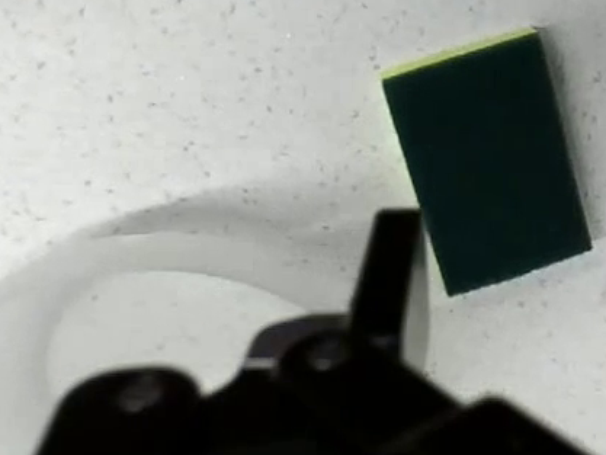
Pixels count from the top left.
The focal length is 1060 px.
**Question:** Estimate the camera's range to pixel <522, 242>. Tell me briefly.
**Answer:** The image puts pixel <522, 242> at a depth of 47.3 centimeters.

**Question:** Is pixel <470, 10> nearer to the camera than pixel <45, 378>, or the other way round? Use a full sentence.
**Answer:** When pixel <45, 378> and pixel <470, 10> are compared by distance to the camera, the closer is pixel <470, 10>.

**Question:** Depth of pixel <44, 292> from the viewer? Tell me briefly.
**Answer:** Pixel <44, 292> sits 47.7 centimeters from the camera.

